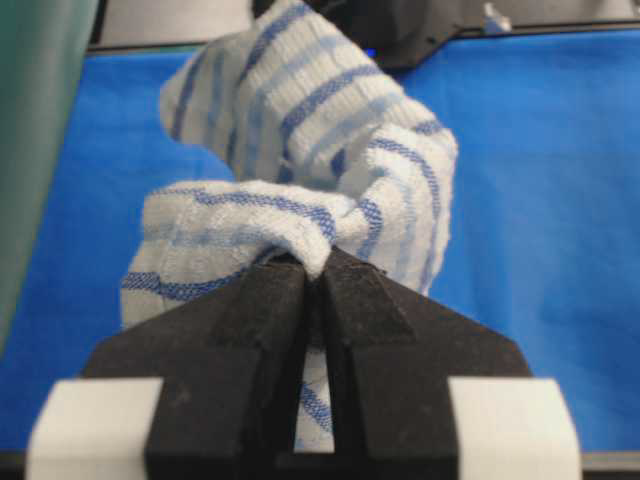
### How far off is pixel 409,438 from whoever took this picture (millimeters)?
Around 75 millimeters.

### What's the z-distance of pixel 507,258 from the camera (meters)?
Its depth is about 0.590 meters.

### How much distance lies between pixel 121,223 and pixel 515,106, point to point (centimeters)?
I get 43.8 centimeters.

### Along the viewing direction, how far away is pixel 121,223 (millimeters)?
Roughly 645 millimeters.

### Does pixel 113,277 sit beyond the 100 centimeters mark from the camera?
No

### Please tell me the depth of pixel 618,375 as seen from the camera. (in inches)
Somewhere near 20.6 inches.

